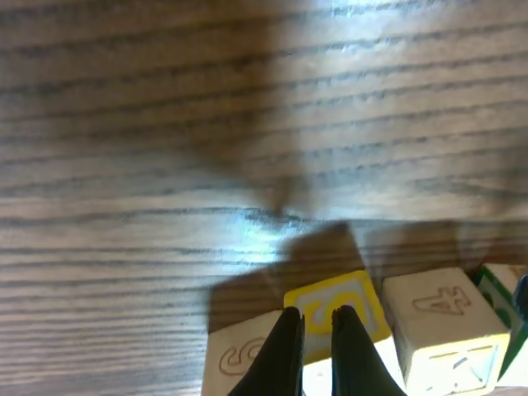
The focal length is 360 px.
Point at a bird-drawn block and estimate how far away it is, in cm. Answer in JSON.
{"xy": [451, 334], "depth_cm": 10.4}
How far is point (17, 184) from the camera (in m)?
0.092
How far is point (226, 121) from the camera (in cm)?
9.2
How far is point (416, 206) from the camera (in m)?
0.113
